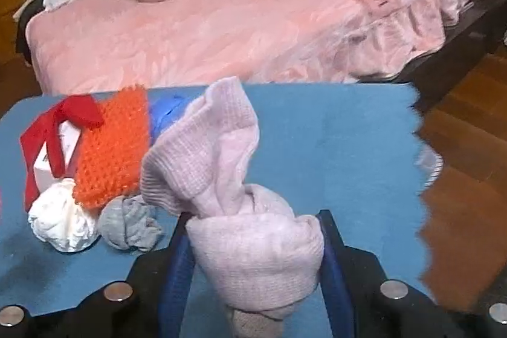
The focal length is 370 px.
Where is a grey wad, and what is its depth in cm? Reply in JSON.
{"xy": [131, 225], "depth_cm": 25.0}
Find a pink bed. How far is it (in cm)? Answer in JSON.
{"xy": [255, 4], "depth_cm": 78.9}
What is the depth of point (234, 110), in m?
0.113
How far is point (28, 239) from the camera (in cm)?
28.6
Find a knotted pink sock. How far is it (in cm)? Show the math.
Pixel: (237, 198)
Endpoints: (178, 119), (299, 304)
Size in the image = √((299 − 178)² + (304 − 119)²) = 221 px
Physical size ≈ 6.3 cm
Depth = focal length × physical size / size in the image = 370 × 6.3 / 221 = 10.5 cm
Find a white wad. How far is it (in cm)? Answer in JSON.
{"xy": [61, 222], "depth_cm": 24.9}
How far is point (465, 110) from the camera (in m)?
1.056
